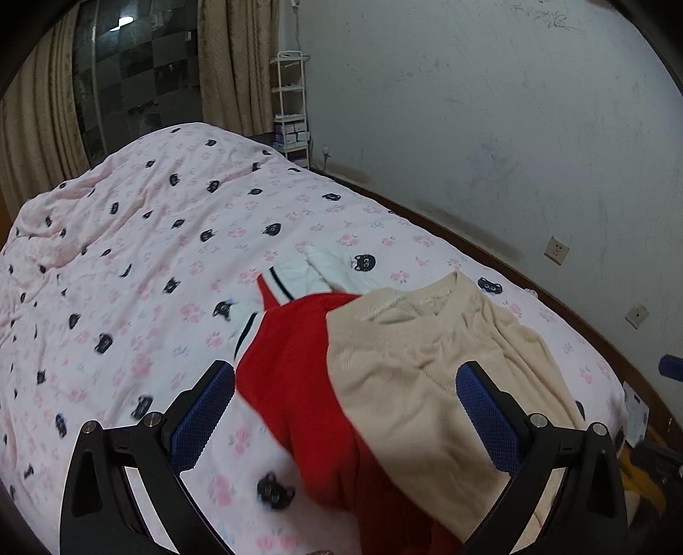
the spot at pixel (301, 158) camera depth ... 1.746 m
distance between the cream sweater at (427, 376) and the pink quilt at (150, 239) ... 0.515 m
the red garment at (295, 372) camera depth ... 0.197 m
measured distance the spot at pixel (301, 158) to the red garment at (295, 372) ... 1.874 m
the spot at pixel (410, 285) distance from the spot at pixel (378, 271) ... 0.043 m
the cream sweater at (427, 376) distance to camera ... 0.198 m
